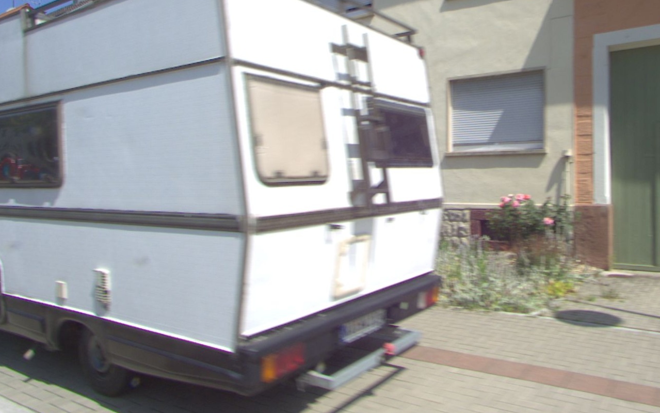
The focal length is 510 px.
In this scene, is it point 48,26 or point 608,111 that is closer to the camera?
point 48,26

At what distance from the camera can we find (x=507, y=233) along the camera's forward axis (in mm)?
7838

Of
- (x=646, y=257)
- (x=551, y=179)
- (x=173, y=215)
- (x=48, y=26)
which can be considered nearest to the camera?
(x=173, y=215)

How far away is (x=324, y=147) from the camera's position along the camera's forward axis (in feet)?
10.2

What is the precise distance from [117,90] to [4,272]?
2039 mm

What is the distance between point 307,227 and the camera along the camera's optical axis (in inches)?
114

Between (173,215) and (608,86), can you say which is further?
(608,86)

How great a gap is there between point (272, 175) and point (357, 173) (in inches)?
31.3

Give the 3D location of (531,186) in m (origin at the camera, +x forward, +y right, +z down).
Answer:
(8.35, 3.47, -0.32)

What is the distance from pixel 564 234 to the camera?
7.18 meters

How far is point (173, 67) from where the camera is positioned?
9.52ft

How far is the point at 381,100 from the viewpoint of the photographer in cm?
358

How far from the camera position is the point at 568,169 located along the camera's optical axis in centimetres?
789

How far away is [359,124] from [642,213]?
20.9 feet

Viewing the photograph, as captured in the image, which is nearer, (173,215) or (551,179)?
(173,215)

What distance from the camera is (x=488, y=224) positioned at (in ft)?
25.3

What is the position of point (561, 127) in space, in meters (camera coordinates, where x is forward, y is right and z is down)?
(7.96, 3.85, -1.25)

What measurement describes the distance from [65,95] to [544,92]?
7141mm

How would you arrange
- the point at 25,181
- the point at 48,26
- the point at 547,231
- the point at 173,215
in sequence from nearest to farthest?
the point at 173,215 < the point at 48,26 < the point at 25,181 < the point at 547,231

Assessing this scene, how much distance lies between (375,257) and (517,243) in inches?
184

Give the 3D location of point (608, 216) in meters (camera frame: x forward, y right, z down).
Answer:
(7.53, 4.39, 0.15)

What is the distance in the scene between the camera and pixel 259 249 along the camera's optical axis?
2.66 m

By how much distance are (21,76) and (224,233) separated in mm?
2460
